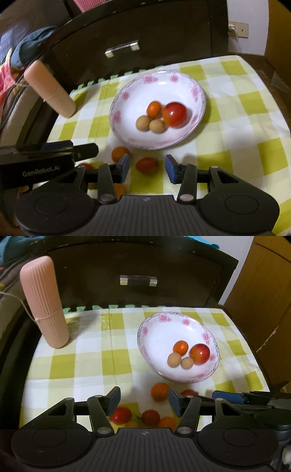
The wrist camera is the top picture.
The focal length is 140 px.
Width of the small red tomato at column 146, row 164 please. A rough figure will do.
37 millimeters
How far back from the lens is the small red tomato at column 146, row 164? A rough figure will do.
199 millimeters
